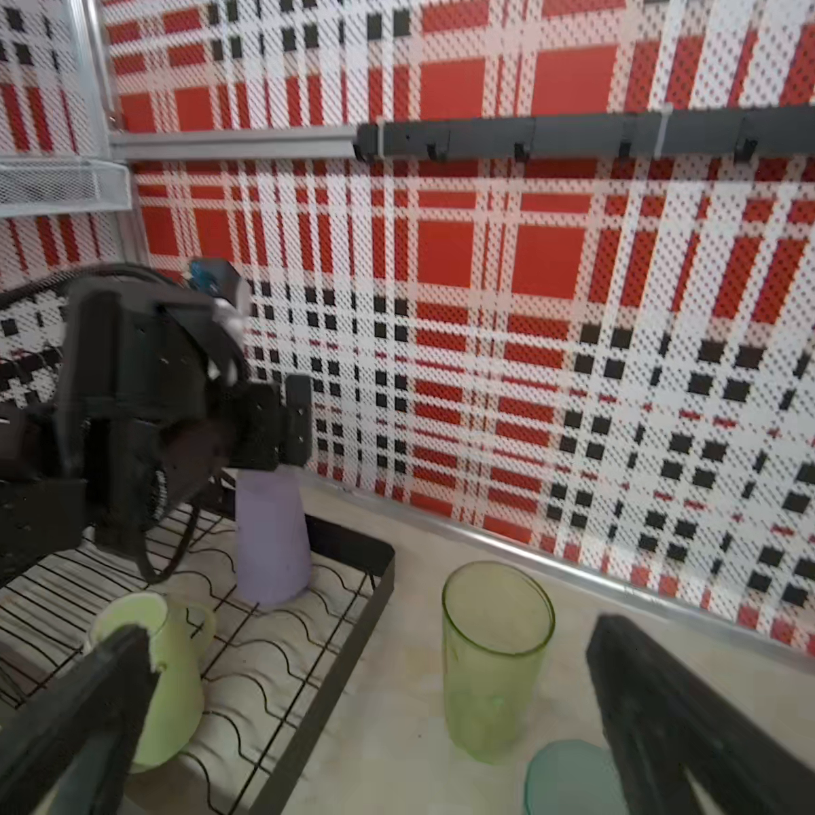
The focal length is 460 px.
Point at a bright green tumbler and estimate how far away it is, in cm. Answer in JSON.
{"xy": [500, 587], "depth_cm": 38.3}
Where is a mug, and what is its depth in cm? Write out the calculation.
Position in the image: (147, 609)
Edge pixels: (135, 593), (191, 736)
Size in the image = √((191 − 135)² + (736 − 593)²) = 154 px
Physical size ≈ 11.9 cm
Depth = focal length × physical size / size in the image = 460 × 11.9 / 154 = 35.5 cm
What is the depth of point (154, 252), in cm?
76.7
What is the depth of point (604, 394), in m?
0.517
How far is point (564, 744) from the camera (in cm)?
30.6
